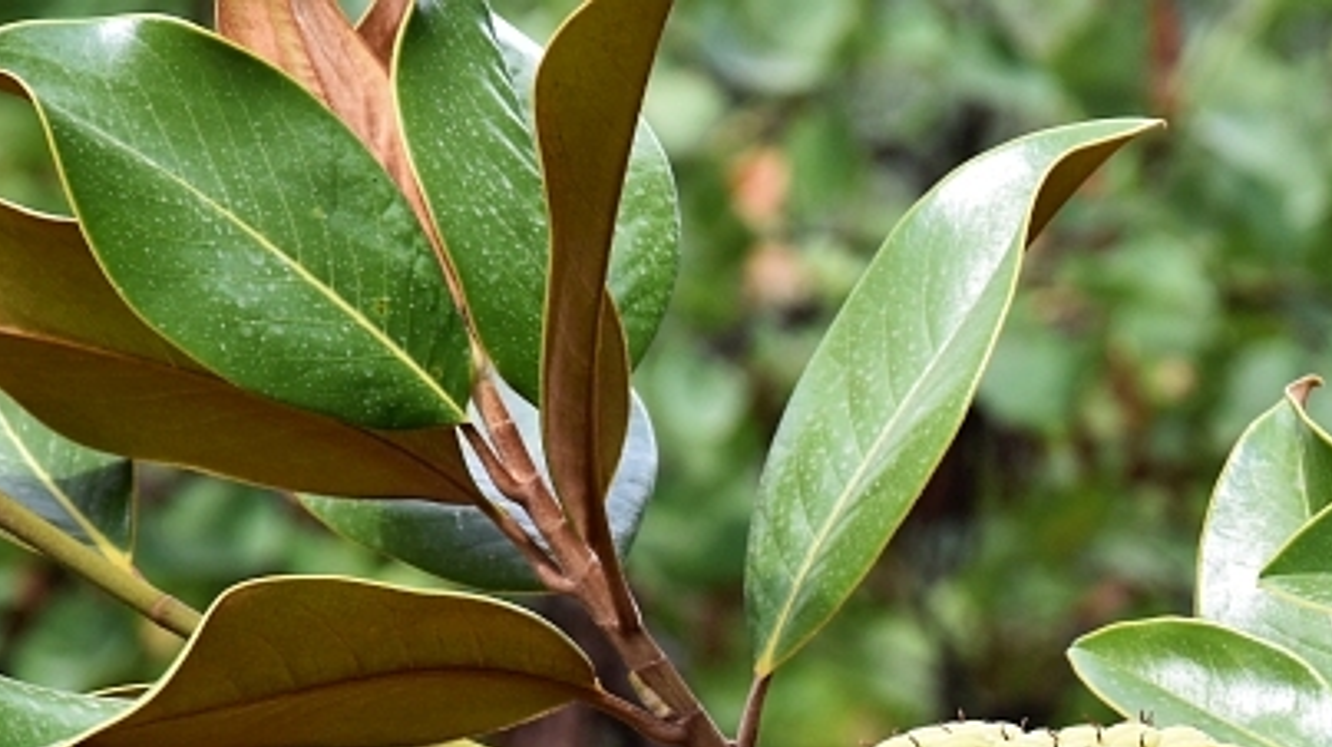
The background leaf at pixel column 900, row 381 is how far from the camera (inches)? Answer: 27.8in.
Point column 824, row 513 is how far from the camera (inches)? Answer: 27.7in.
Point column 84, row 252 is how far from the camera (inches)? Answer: 25.5in.
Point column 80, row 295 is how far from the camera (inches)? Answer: 25.6in.
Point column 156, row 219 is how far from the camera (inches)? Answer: 24.9in.
